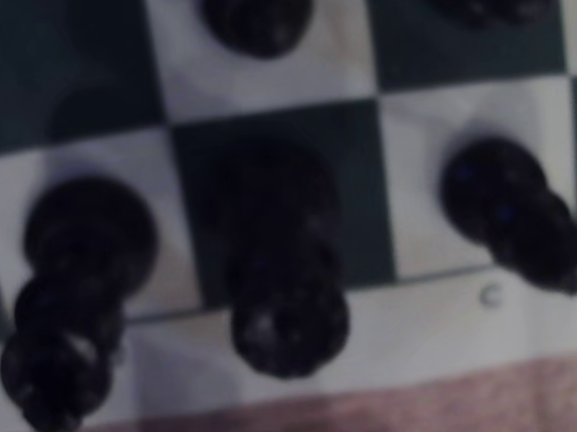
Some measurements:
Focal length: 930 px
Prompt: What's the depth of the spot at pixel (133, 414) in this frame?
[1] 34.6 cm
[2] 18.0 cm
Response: 2

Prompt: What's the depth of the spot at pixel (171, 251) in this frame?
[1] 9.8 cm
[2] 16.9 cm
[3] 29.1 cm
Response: 2

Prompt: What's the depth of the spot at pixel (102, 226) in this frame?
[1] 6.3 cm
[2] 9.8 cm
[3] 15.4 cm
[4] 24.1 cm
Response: 3

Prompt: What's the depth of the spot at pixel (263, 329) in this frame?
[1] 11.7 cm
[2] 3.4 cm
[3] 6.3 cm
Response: 1

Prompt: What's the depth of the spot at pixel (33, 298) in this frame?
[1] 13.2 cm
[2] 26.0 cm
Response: 1

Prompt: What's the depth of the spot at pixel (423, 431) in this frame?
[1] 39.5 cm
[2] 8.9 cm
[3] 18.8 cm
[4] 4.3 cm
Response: 3

